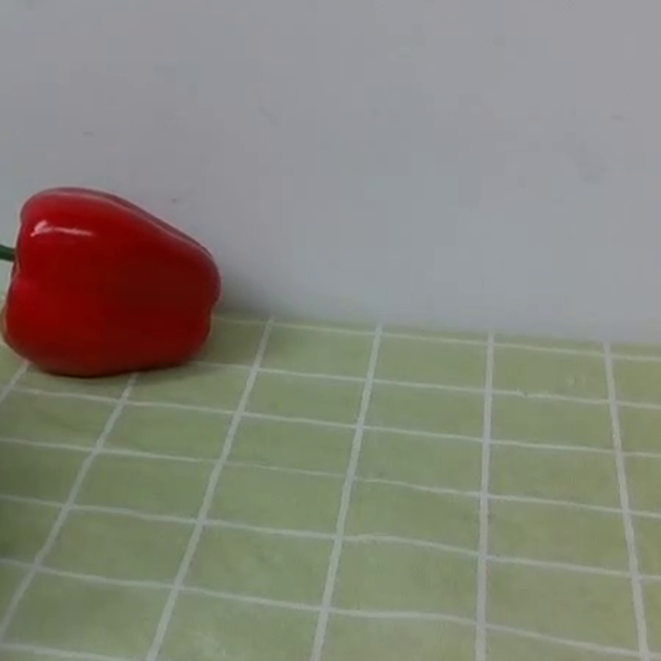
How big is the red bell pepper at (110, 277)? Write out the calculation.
Real size ≈ 8.3 cm
Endpoints: (7, 293), (214, 262)
Size in the image = √((214 − 7)² + (293 − 262)²) = 209 px
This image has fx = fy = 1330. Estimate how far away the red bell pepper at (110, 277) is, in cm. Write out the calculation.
Distance from the camera = focal length × real size ÷ size in the image = 1330 × 8.3 ÷ 209 = 52.8 cm
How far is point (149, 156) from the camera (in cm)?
55.3
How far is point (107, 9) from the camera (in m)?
0.520
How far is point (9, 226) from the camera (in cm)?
58.9
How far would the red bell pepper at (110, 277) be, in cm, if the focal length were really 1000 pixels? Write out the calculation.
Distance from the camera = focal length × real size ÷ size in the image = 1000 × 8.3 ÷ 209 = 39.7 cm
